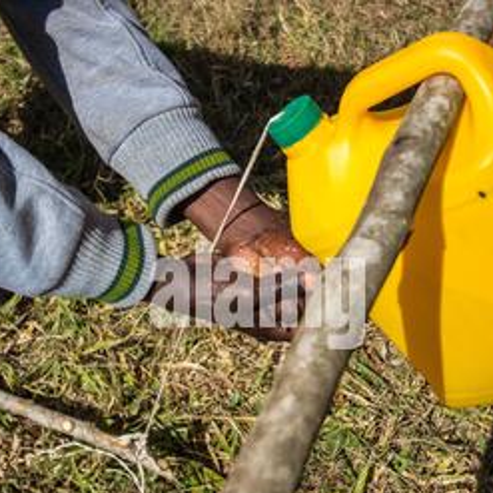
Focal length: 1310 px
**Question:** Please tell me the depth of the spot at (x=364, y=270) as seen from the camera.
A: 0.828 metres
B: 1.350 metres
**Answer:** A: 0.828 metres

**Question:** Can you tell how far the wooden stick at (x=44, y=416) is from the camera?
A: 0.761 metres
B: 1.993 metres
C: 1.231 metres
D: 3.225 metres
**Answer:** C: 1.231 metres

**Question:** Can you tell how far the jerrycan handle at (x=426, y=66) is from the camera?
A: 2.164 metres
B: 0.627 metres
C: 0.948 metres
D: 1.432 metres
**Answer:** C: 0.948 metres

